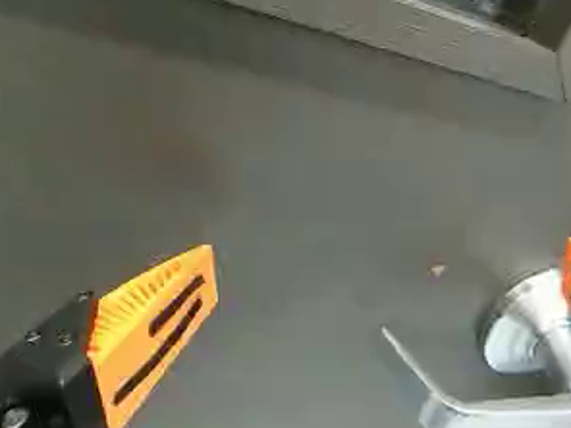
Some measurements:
measured distance the surface at (504, 278) to the silver lever handle near (519, 415):
76mm
the silver lever handle near (519, 415) range from camera:
219mm
estimated 3D distance, the surface at (265, 174) to the surface at (433, 303):
132mm
viewer distance to the surface at (433, 303):
269mm
measured depth of the surface at (504, 278):
266mm
d(the surface at (110, 226), the surface at (54, 230)):
20mm
closer: the surface at (54, 230) or the surface at (305, 351):
The surface at (54, 230)
